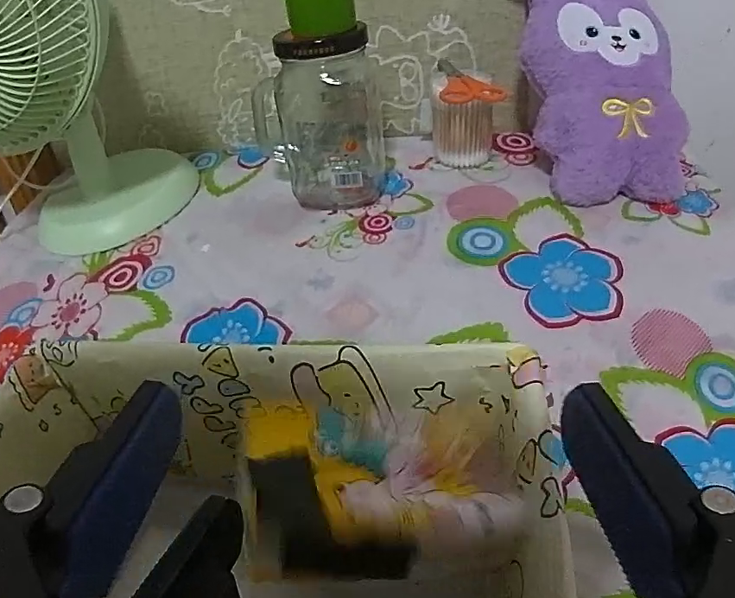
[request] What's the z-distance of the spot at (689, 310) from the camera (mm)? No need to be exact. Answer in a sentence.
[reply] The distance between the lens and the spot at (689, 310) is 295 mm.
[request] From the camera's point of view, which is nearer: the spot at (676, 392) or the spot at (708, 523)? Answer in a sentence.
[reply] Comparing the spot at (676, 392) and the spot at (708, 523), the smaller distance from the camera belongs to the spot at (708, 523).
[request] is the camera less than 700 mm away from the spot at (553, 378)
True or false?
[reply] true
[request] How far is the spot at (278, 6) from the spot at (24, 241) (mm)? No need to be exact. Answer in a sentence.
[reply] Going straight from the spot at (278, 6) to the spot at (24, 241) covers 341 mm.
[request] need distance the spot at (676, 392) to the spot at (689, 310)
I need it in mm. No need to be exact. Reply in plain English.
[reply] Straight-line distance, the spot at (676, 392) to the spot at (689, 310): 71 mm.
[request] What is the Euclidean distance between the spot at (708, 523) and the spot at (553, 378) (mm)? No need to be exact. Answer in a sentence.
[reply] Going straight from the spot at (708, 523) to the spot at (553, 378) covers 215 mm.
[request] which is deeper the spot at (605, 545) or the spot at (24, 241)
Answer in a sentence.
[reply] Of the spot at (605, 545) and the spot at (24, 241), the camera is farther from the spot at (24, 241).
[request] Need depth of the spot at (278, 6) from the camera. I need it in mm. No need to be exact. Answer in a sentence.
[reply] Along the camera's viewing axis, the spot at (278, 6) is 449 mm out.
